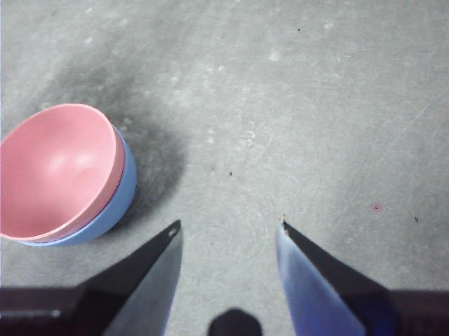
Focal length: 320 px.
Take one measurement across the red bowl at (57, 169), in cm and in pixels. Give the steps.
Real size ≈ 14.8 cm
Edge pixels: (68, 103), (68, 244)
Size in the image = 244 - 103 = 141 px
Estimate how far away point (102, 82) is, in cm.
48.3
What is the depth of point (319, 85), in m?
0.404
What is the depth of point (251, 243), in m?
0.333
